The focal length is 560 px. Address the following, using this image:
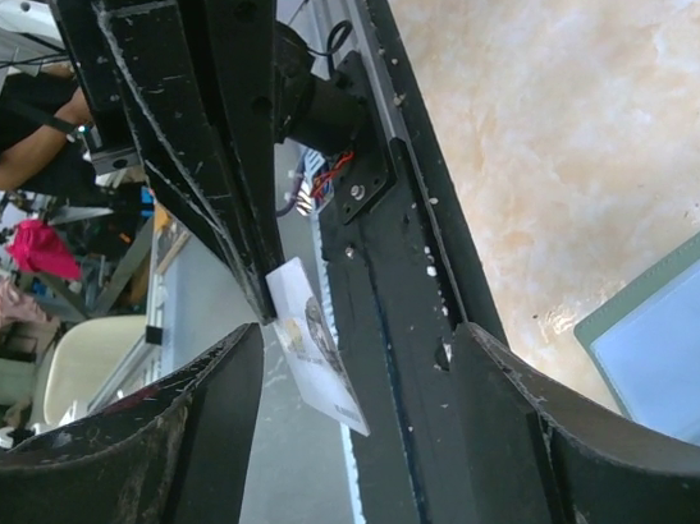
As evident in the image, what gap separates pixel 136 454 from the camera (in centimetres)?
7.0

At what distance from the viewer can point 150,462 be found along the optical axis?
7.2cm

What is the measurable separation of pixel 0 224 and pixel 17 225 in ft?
0.44

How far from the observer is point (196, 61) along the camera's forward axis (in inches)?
6.96

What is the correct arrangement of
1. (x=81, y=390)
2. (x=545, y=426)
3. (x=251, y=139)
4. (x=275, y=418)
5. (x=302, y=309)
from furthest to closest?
1. (x=81, y=390)
2. (x=275, y=418)
3. (x=251, y=139)
4. (x=302, y=309)
5. (x=545, y=426)

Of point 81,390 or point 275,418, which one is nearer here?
point 275,418

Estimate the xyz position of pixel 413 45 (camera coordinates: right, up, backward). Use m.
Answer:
(0.059, 0.198, -0.500)

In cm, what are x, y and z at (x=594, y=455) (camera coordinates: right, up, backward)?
(2.9, -2.3, -6.5)

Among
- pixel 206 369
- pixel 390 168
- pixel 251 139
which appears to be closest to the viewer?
pixel 206 369

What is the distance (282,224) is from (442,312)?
0.28 m

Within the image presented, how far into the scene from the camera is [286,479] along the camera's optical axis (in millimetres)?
471

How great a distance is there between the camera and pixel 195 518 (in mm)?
91

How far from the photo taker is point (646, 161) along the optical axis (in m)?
0.28

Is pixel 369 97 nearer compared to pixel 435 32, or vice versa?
pixel 435 32

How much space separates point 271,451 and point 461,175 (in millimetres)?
296

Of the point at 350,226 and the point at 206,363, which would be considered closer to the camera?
the point at 206,363

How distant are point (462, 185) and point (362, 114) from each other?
0.16 m

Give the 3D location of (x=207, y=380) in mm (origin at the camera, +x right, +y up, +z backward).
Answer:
(-25, -21, -101)

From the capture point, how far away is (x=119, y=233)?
120.66 inches

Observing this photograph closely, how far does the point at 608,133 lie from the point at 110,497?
0.32 m

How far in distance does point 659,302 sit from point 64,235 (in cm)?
326.9

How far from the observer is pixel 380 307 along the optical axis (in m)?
0.43

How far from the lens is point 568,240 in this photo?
310mm
